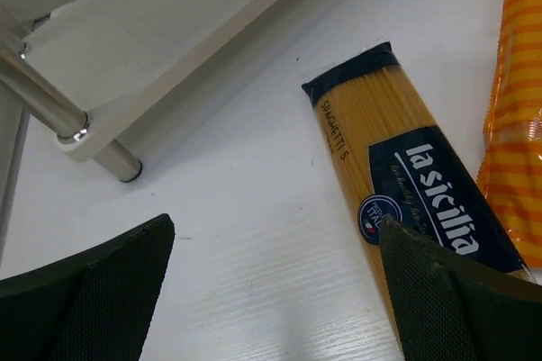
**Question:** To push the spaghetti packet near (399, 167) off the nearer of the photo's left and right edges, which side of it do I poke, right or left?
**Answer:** Left.

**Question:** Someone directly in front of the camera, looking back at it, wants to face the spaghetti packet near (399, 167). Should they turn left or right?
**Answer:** Left.

